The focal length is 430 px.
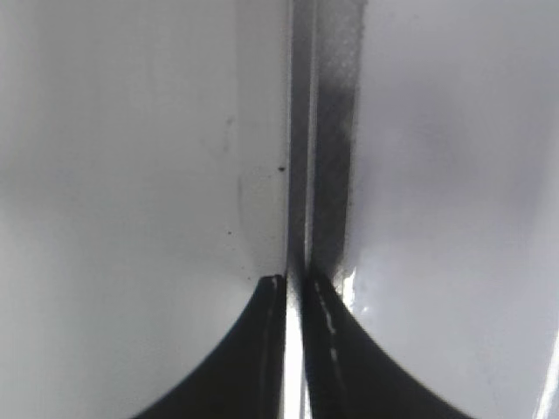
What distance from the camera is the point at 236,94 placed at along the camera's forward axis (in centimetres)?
10.9

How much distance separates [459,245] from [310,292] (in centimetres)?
4.5

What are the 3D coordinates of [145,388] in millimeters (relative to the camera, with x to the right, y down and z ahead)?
(-41, 59, 133)

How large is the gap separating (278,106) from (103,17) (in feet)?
0.15

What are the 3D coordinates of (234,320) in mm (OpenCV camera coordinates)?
(-14, 38, 130)

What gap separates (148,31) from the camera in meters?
0.10

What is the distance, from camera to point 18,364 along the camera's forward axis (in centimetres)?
13.1

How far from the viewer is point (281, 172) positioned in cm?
11.5

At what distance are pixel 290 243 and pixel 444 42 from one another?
0.06 meters

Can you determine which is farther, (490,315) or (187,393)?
(490,315)

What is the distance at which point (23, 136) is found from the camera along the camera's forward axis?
0.369ft

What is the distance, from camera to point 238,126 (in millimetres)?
111

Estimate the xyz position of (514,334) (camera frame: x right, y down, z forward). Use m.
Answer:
(0.070, 0.041, 0.129)

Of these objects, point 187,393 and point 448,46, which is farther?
point 448,46

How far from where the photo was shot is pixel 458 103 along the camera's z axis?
4.27 inches

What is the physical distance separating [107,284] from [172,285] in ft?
0.06

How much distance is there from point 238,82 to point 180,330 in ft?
0.25

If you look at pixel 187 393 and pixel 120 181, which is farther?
pixel 120 181

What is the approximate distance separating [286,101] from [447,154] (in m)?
0.04

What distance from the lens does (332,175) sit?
11.4cm

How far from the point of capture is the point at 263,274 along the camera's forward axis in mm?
124
